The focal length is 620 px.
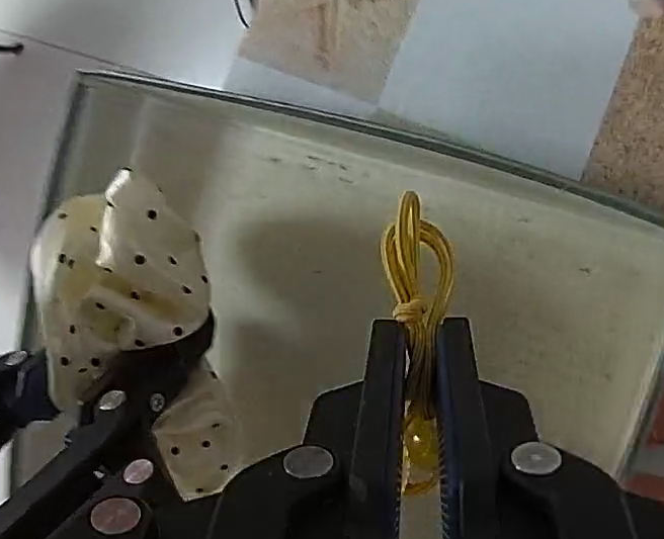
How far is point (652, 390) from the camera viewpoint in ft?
0.471

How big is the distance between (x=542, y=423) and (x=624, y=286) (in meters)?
0.042

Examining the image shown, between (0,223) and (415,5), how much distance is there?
145.4 cm

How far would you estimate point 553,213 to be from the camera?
0.510 ft

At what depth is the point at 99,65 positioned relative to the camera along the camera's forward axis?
3.789 ft

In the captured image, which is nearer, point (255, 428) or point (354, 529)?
point (354, 529)

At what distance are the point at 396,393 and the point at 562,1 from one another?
0.125 m

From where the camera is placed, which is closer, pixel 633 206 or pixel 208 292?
pixel 633 206

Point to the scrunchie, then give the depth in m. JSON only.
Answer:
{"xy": [126, 291], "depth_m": 0.158}

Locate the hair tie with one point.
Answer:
[416,253]

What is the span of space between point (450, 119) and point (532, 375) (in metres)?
0.076

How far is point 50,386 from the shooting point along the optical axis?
166 mm

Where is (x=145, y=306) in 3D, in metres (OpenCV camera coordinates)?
(-0.049, 0.011, 0.160)

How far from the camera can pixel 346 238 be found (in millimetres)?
188

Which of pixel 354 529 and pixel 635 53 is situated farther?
pixel 635 53

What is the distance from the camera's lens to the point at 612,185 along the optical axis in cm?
15.0

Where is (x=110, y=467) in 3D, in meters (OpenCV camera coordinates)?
(-0.053, 0.047, 0.136)

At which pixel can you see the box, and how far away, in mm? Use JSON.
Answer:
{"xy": [531, 201], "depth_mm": 158}

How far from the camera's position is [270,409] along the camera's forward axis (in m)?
0.202

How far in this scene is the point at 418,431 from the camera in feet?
0.416
